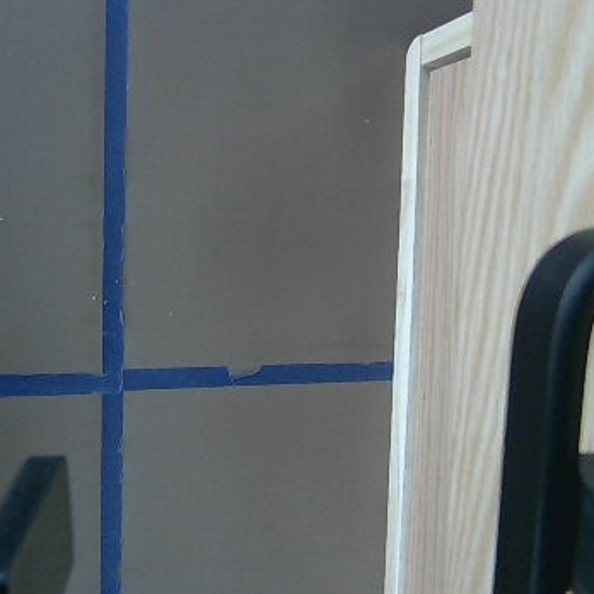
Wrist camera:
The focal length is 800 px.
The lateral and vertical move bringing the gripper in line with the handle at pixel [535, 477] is 4 cm right and 1 cm up.
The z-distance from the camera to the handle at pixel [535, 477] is 14 cm.
